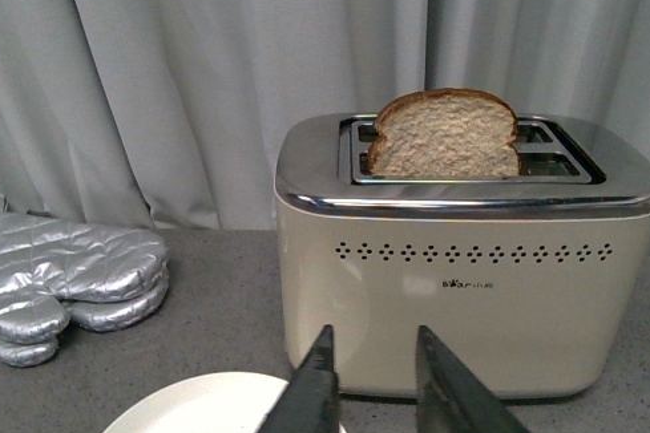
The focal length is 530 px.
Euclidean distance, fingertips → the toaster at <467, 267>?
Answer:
Close to 9.5 inches.
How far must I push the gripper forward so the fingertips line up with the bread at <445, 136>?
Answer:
Still 9.7 inches.
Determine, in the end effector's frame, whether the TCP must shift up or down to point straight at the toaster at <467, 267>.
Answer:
The gripper should go down.
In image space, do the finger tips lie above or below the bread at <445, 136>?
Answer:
In the image, the finger tips are below the bread at <445, 136>.
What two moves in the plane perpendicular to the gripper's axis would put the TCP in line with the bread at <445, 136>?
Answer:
The gripper should go 2.9 inches right and 2.1 inches down.
